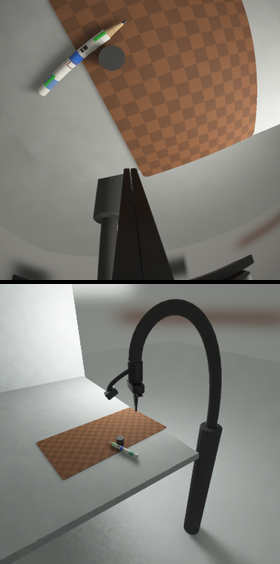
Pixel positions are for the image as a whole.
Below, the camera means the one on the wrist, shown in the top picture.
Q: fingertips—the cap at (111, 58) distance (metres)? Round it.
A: 0.12 m
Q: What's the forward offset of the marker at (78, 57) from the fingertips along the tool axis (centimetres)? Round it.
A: 11 cm
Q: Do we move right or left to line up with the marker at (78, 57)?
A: left
